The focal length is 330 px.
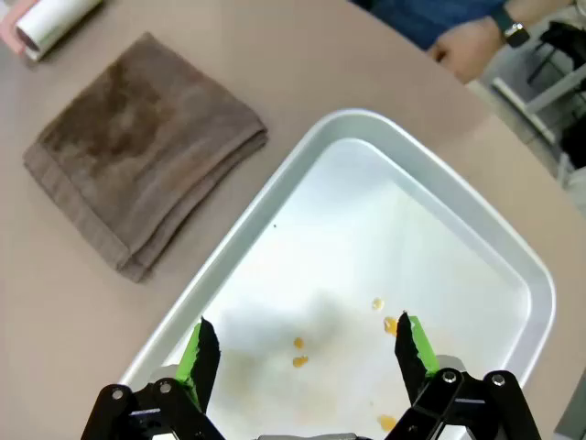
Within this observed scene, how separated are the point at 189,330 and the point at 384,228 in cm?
17.0

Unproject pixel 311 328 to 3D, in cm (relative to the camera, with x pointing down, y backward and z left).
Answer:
(7.7, -24.3, -1.4)

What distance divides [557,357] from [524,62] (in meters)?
1.84

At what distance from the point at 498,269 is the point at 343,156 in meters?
0.18

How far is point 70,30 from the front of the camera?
261 mm

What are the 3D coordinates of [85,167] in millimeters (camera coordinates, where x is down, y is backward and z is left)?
(-47, -230, 167)

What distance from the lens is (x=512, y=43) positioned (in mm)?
319

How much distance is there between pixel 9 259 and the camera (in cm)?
21.9

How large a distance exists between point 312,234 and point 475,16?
38.0 cm

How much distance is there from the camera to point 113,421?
0.243ft

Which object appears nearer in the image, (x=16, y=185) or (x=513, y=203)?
(x=16, y=185)

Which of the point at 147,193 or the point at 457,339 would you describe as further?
the point at 457,339

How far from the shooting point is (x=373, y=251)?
260 millimetres

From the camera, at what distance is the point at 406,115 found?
0.29m

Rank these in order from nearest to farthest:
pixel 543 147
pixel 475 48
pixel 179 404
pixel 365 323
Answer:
pixel 179 404
pixel 365 323
pixel 475 48
pixel 543 147

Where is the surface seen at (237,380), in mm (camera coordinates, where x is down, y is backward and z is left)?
(114, -228, 41)

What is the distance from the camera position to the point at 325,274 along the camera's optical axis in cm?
25.1

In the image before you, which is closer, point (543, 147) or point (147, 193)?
point (147, 193)

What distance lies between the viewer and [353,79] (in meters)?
0.29

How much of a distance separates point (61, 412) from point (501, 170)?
18.65 inches

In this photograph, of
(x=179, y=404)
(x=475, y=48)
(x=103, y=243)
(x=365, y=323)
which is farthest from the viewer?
(x=475, y=48)

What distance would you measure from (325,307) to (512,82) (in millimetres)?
1768

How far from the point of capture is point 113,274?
0.23 m
